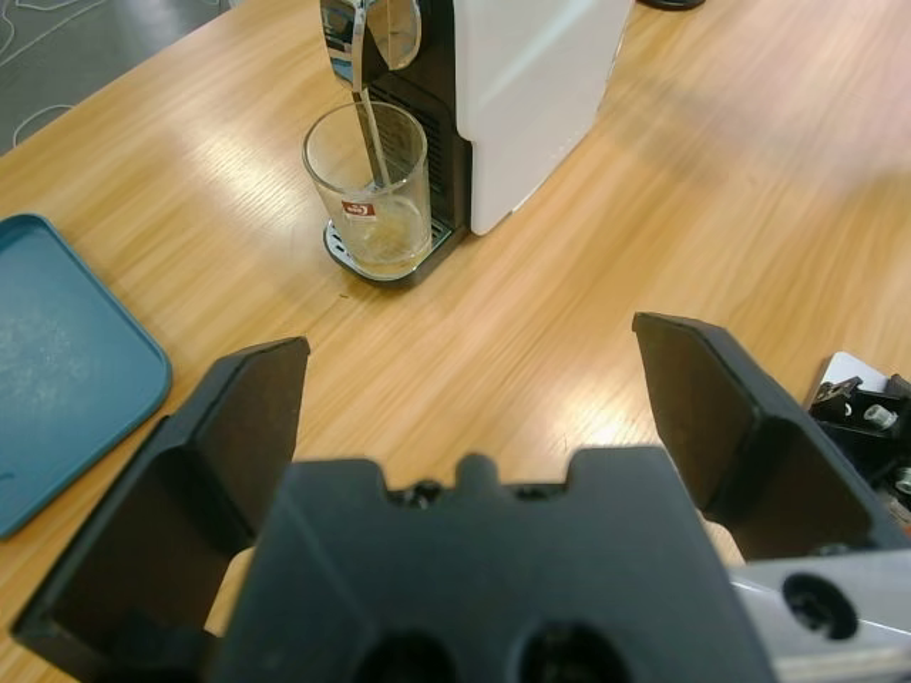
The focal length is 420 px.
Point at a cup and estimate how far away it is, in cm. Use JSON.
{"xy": [365, 150], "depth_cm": 29.8}
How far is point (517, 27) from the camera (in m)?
0.219
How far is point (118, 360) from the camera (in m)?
0.306
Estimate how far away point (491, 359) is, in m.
0.316
